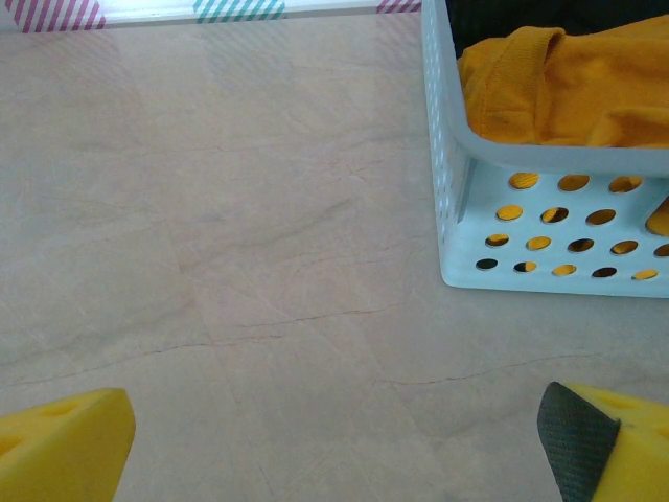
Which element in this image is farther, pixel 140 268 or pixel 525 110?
pixel 140 268

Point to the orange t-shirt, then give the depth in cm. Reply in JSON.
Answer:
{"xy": [570, 89], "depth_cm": 17.3}

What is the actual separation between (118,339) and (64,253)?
0.222 ft

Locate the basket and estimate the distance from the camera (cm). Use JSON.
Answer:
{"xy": [459, 136], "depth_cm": 12.0}

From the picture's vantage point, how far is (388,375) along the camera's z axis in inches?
6.33

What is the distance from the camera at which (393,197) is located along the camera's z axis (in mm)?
224

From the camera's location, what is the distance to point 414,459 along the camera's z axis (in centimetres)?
14.2

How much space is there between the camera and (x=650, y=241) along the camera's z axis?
14.1 cm

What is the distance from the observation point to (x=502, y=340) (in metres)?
0.168

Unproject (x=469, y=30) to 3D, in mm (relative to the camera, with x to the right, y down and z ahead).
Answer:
(80, -127, 233)

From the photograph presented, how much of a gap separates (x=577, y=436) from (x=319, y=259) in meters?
0.135

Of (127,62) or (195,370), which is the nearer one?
(195,370)

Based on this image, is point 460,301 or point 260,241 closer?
point 460,301

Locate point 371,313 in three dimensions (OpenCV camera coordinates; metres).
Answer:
(0.018, 0.026, 0.179)

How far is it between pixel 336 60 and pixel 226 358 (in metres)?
0.254

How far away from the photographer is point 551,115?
17.2 centimetres

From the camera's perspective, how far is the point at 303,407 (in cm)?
15.5

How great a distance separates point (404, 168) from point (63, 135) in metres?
0.231

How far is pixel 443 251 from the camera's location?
0.581 feet
